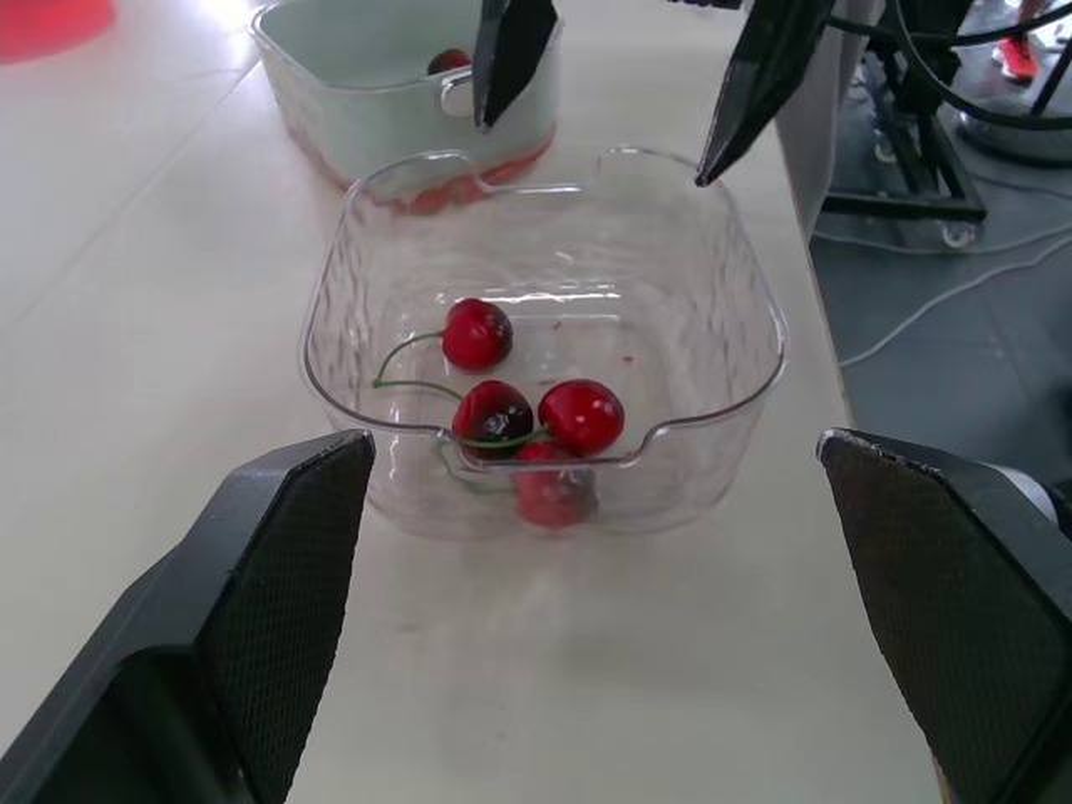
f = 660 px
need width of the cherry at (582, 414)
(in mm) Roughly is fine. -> 30 mm
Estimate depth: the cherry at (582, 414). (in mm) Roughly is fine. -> 245 mm
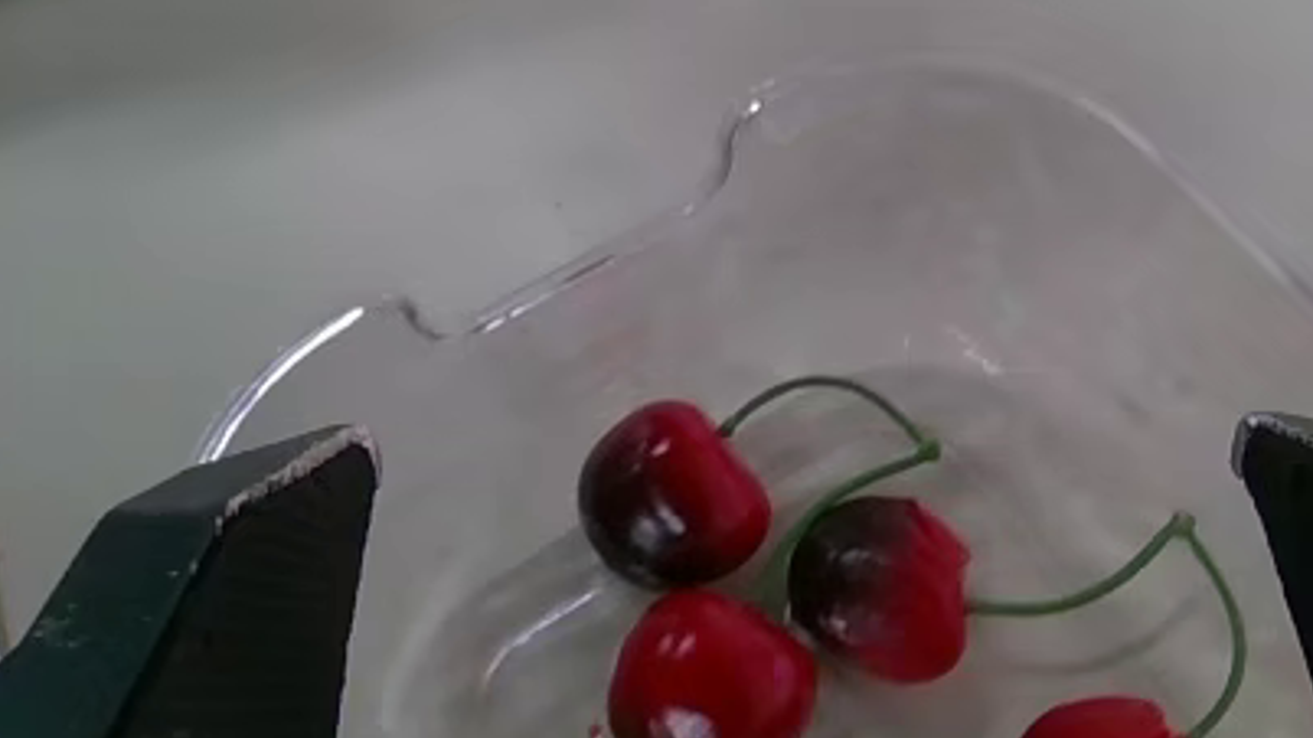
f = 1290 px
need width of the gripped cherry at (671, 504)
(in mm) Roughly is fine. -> 29 mm
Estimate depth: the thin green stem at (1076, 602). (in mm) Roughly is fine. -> 221 mm
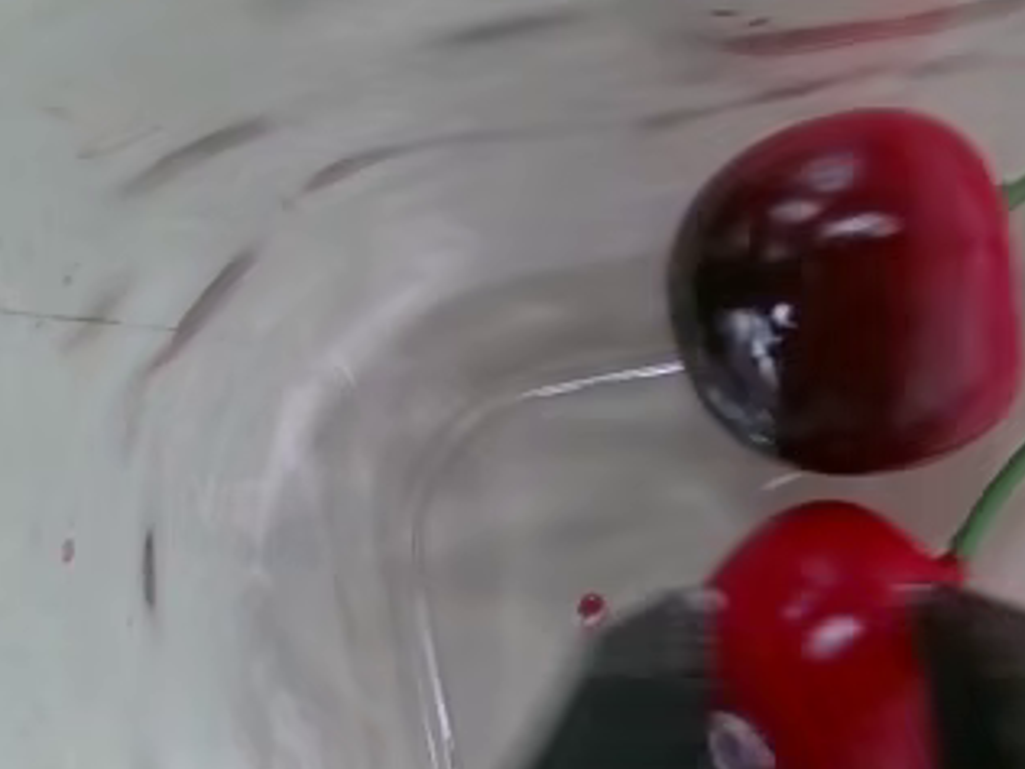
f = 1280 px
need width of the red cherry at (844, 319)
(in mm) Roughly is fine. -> 29 mm
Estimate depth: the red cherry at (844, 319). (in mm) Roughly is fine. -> 102 mm
